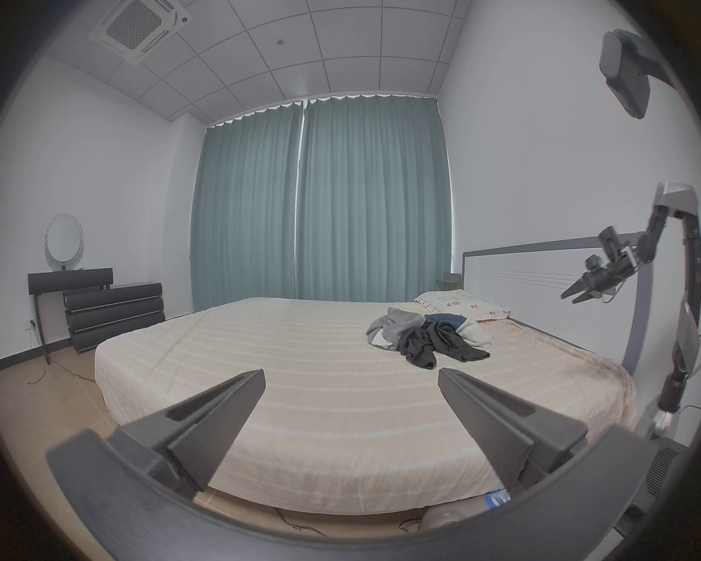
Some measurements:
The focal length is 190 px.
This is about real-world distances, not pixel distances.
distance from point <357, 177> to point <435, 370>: 1.9 m.
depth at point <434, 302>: 1.3 m.
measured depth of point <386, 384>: 0.5 m.
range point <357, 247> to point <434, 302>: 1.0 m.
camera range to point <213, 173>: 2.0 m.
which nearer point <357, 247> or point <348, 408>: Point <348, 408>.
